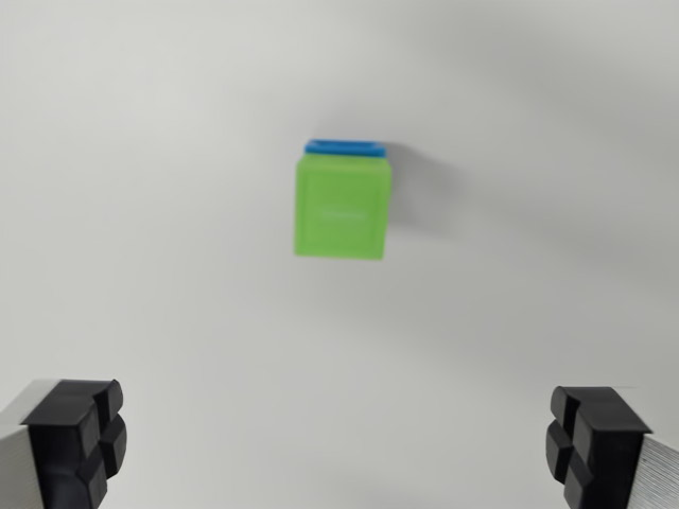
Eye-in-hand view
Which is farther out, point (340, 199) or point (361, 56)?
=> point (361, 56)
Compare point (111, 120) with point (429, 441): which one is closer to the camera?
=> point (111, 120)
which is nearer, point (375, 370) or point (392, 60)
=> point (392, 60)
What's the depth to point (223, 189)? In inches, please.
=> 16.2
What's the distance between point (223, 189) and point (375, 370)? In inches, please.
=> 7.6
